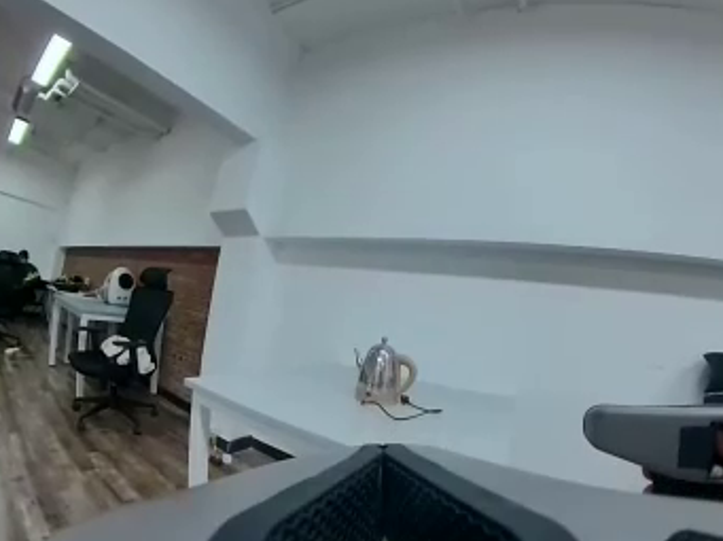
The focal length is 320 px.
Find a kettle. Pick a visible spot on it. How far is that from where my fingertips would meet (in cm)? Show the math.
Where the fingertips would meet: pixel (399, 438), depth ≈ 11.0 cm
Kettle: pixel (382, 380), depth ≈ 112.2 cm
Forward = object depth − fingertip depth = 112.2 − 11.0 = 101.2 cm
Right of the fingertips ≈ 1.1 cm
Down from the fingertips ≈ 26.8 cm
Total distance = √(forward² + right² + down²) = √(101.2² + 1.1² + 26.8²) = 104.7 cm
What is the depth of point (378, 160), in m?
1.750
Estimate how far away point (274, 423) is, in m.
0.798
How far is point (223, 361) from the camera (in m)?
1.997
